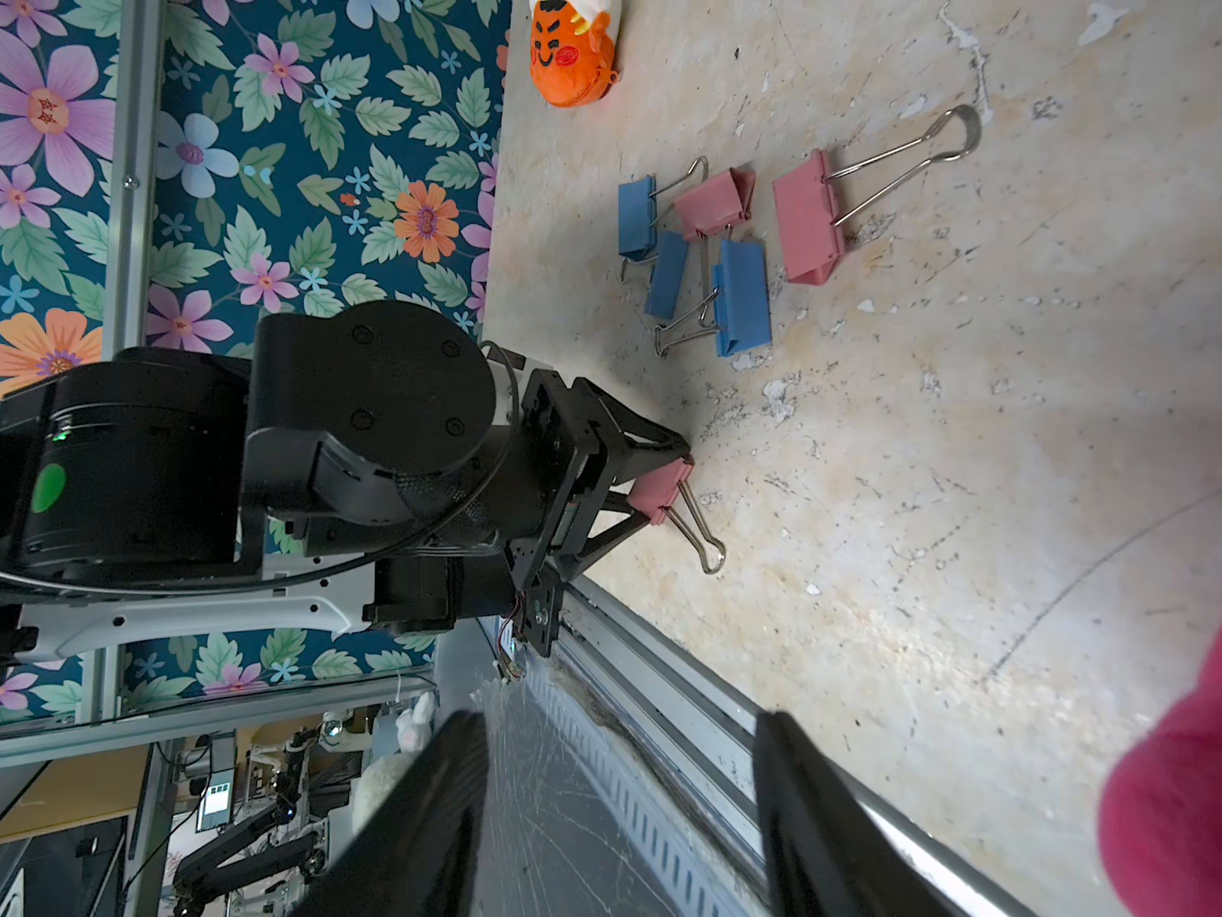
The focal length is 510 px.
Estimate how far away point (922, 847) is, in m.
0.190
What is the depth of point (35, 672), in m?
0.601
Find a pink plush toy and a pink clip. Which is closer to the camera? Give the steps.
Pink plush toy: at (1210, 800), depth ~ 8.9 cm
Pink clip: at (712, 208), depth ~ 29.4 cm
Comparison: 8.9 < 29.4
Closer to the camera: pink plush toy
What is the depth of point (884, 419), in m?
0.212
